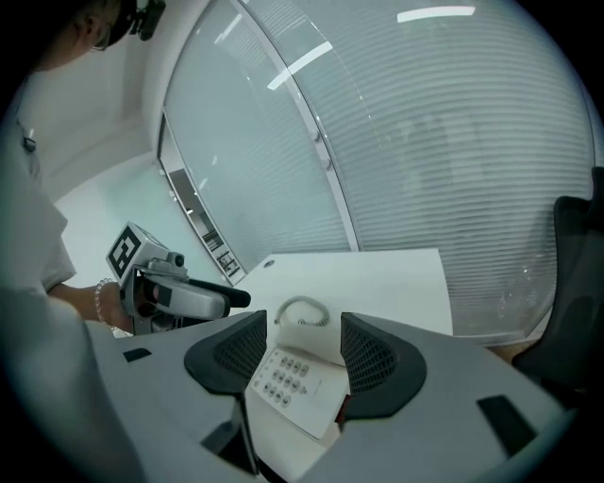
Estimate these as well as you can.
- How far is the spot at column 352, row 370 from where the picture was taken? I need it in centimetres.
= 8.3
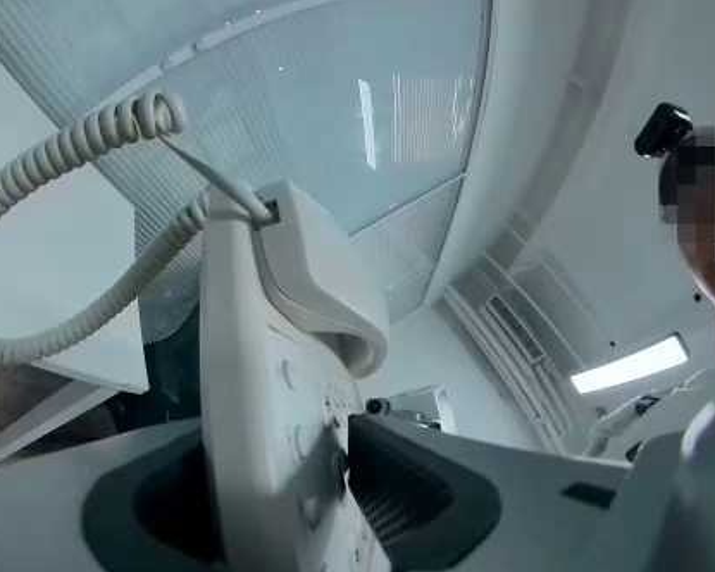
- How far is the spot at column 109, row 231 from where the picture was taken? I need it in centimetres.
= 41.1
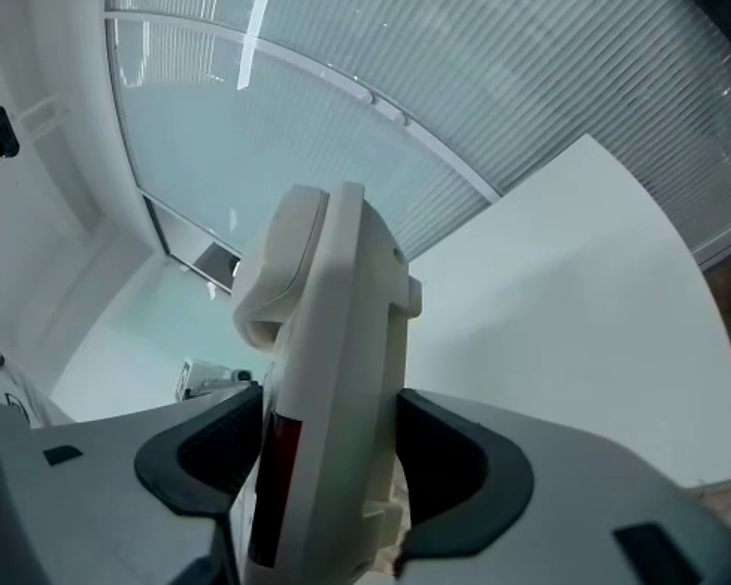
- How far is the spot at column 184, row 420 from where the picture was taken? I need it in centimetres.
= 5.6
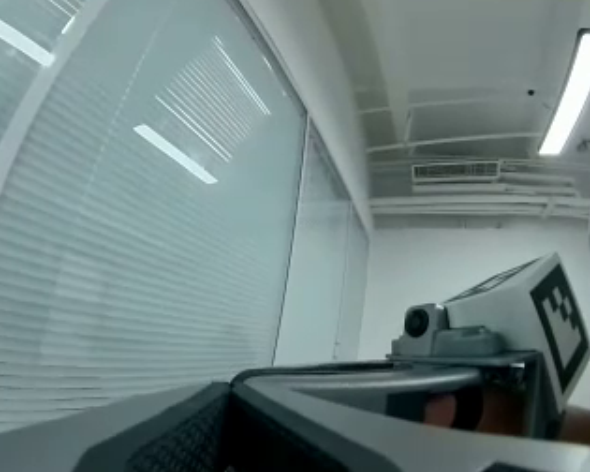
- How far is the spot at column 92, row 165 from where the picture was taken? I need it in centimetres.
= 44.2
